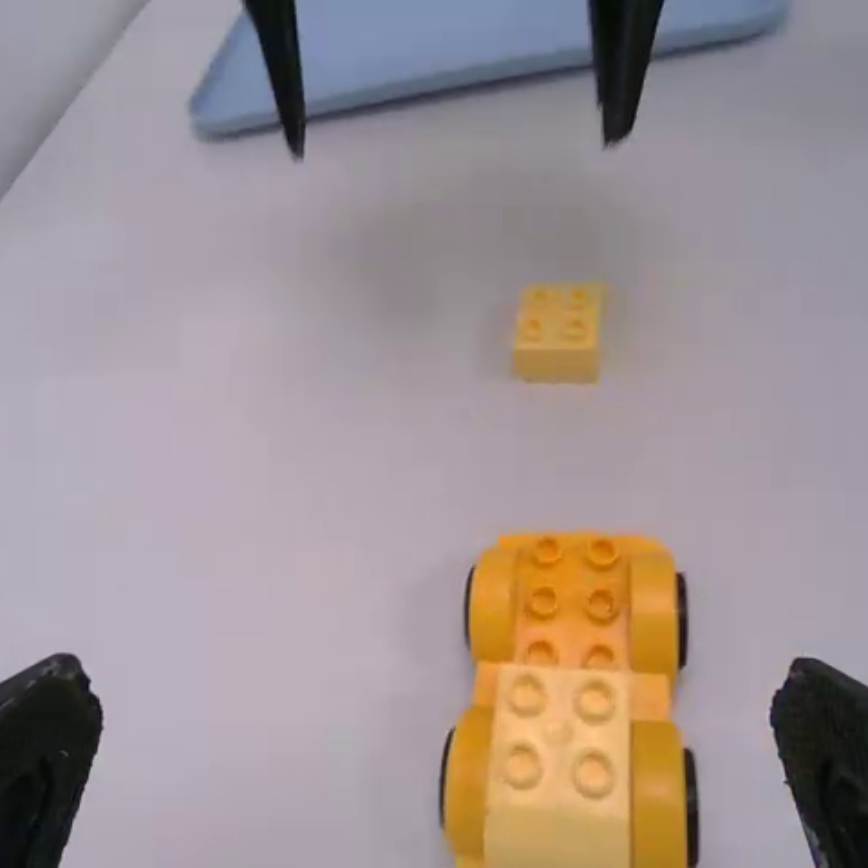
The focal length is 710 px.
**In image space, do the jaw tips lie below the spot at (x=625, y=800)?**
no

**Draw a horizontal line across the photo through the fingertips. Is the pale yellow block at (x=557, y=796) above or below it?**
below

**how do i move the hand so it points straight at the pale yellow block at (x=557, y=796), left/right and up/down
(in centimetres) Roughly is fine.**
3 centimetres to the right / 7 centimetres down

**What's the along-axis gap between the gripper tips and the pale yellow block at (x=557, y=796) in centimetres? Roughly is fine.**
3 centimetres

